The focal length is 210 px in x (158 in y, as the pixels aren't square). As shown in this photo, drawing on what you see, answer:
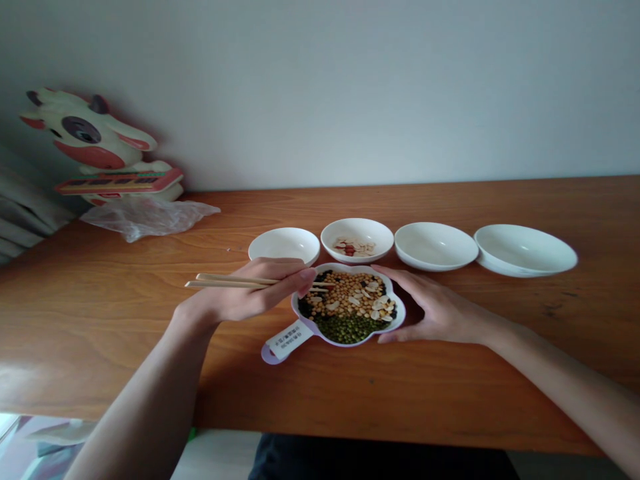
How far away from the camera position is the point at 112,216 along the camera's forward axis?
1.428 ft

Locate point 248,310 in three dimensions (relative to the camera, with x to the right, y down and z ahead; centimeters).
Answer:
(-6.7, 8.6, 18.8)

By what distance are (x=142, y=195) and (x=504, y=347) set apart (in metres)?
0.717

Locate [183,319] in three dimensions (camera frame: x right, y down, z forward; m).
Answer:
(-0.132, 0.102, 0.191)

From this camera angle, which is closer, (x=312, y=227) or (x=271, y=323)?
(x=271, y=323)

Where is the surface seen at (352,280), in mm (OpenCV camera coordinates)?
(50, 83, 325)

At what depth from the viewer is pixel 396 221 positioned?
448 mm

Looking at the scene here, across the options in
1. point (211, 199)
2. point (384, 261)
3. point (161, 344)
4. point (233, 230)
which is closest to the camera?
point (161, 344)

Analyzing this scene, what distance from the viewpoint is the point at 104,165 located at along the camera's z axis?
1.541 ft

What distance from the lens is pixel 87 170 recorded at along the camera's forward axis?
502 millimetres

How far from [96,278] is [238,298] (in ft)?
1.269

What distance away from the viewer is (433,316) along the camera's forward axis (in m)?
0.253

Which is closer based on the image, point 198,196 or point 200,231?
point 200,231

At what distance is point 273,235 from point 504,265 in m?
0.344

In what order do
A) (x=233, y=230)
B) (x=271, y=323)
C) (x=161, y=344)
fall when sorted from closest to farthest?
(x=161, y=344) → (x=271, y=323) → (x=233, y=230)

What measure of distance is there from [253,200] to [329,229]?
0.929 ft

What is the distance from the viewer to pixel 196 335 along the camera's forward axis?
188 millimetres

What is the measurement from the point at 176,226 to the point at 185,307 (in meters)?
0.342

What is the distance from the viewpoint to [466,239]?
33.4cm

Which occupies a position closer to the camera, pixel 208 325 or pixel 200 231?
pixel 208 325

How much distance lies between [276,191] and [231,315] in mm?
485

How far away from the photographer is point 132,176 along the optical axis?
1.579 feet

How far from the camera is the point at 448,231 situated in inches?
13.73
